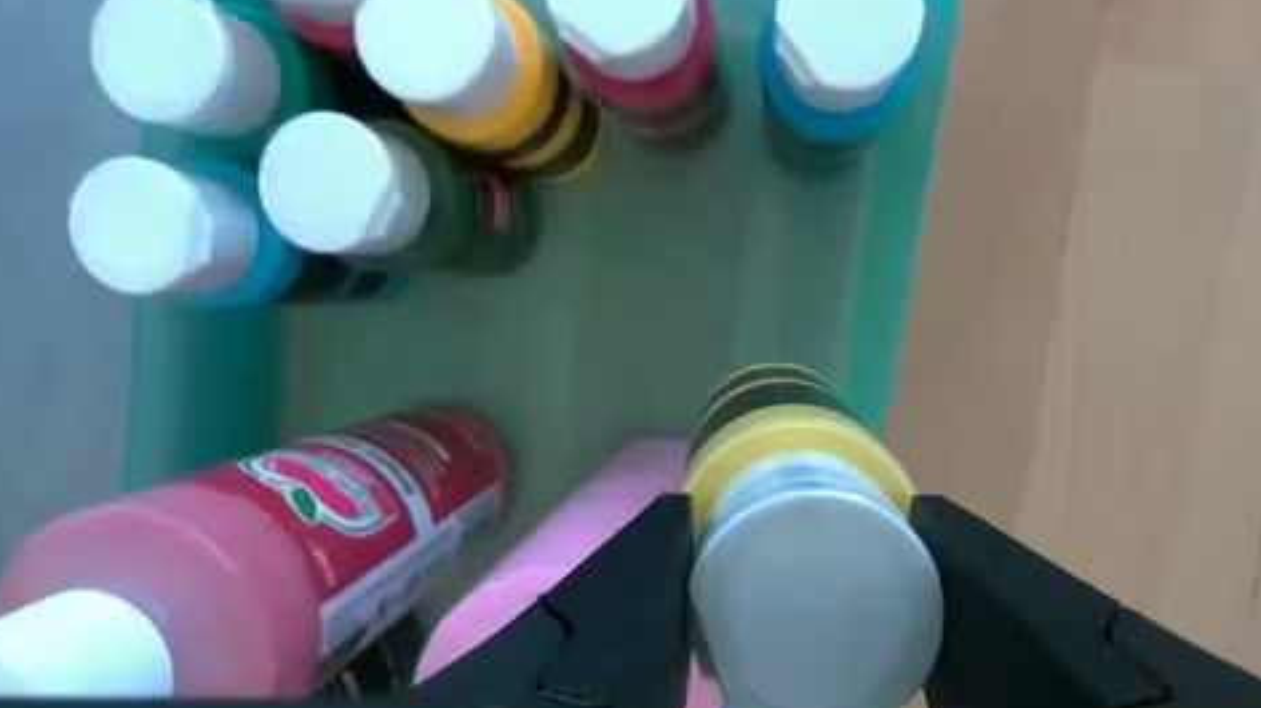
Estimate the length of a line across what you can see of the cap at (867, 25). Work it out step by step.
Real span ≈ 2.6 cm
Opposite edges: (776, 25), (923, 25)
Apparent span = 923 - 776 = 147 px
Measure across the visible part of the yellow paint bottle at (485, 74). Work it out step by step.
Real span ≈ 3.2 cm
Opposite edges: (433, 132), (534, 21)
Apparent span = √((534 - 433)² + (132 - 21)²) = 150 px
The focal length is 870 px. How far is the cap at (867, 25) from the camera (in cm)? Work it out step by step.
Distance from the camera = focal length × real span / apparent span = 870 × 2.6 / 147 = 15.4 cm
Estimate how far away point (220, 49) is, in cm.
16.4
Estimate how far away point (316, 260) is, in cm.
20.7
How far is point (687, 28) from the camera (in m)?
0.167
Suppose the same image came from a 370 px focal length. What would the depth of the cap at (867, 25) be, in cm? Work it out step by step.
Distance from the camera = focal length × real span / apparent span = 370 × 2.6 / 147 = 6.5 cm
